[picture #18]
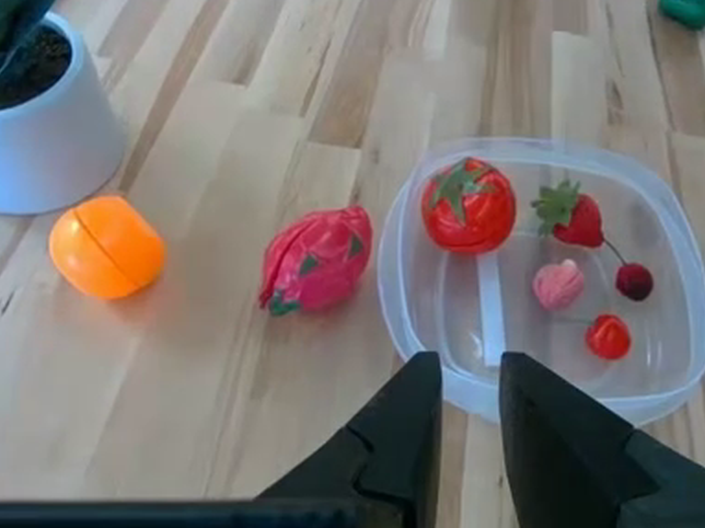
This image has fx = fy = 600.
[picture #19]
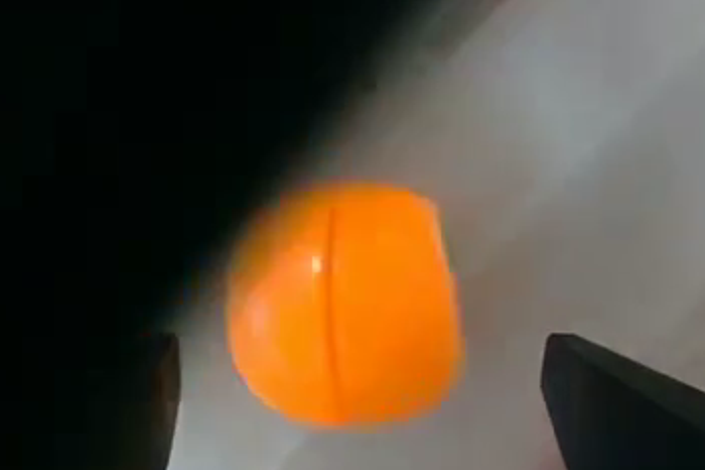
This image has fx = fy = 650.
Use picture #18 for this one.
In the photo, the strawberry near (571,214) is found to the right of the gripper.
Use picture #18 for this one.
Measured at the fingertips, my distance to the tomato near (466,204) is 20 cm.
